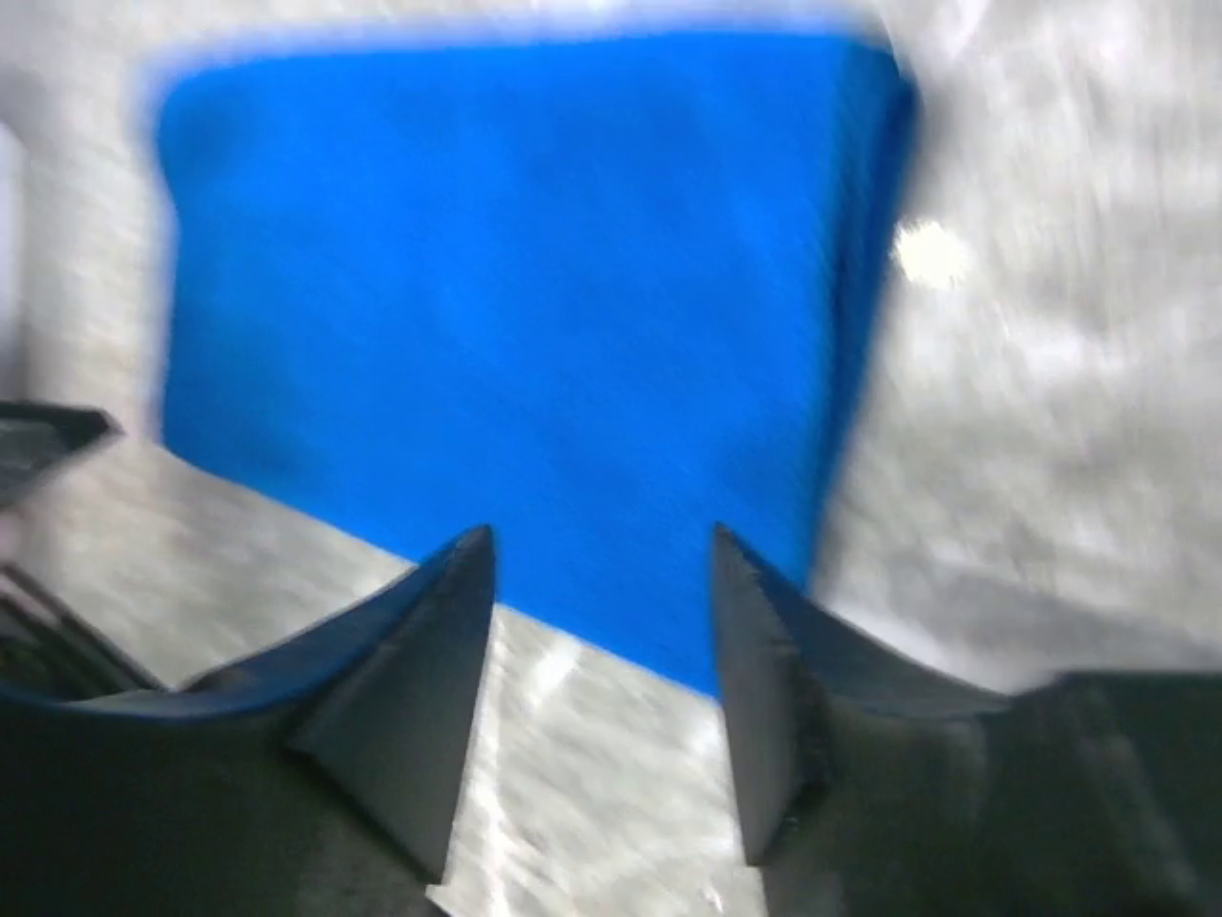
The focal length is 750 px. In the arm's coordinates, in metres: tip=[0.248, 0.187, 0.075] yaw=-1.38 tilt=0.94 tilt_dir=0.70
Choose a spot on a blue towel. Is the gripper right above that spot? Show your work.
Blue towel: pixel (545, 291)
Going straight down, the gripper lands at: (732, 507)
Offset right in the picture ≈ -0.063 m
Offset up in the picture ≈ 0.061 m
Picture right, in the arm's axes = (cos(yaw), sin(yaw)) = (cos(-1.38), sin(-1.38)) = (0.190, -0.982)
Picture up, in the arm's axes = (-sin(yaw), cos(yaw)) = (0.982, 0.190)
Move = offset right × picture right + offset up × picture up = -0.063 × (0.190, -0.982) + 0.061 × (0.982, 0.190) = (0.048, 0.073) m
New position = tip + move = (0.248, 0.187) + (0.048, 0.073) = (0.296, 0.260) m
Length of the move = √(0.048² + 0.073²) = 0.087 m
Lined up (within 0.02 m)? 0.087 ≥ 0.02, so no
